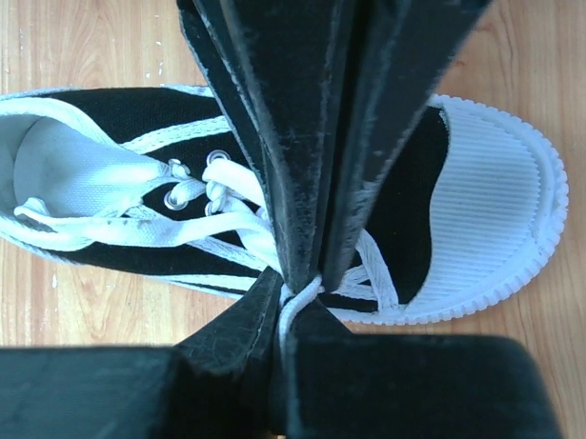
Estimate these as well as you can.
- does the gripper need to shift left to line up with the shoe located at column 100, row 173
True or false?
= True
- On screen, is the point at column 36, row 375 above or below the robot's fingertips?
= Below
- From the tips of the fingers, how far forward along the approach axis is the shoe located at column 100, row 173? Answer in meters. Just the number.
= 0.05
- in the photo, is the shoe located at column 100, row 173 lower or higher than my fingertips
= Higher
